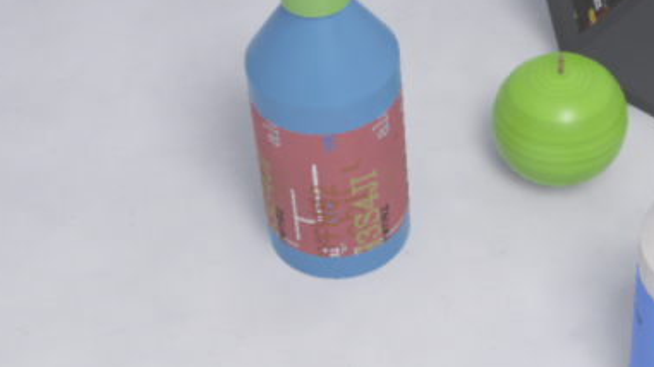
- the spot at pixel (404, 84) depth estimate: 89 centimeters
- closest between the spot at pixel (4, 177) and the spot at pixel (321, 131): The spot at pixel (321, 131)
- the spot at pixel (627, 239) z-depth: 80 centimeters
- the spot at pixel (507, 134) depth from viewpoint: 80 centimeters
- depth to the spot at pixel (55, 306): 80 centimeters
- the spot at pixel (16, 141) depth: 88 centimeters
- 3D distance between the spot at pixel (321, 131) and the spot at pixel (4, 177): 20 centimeters
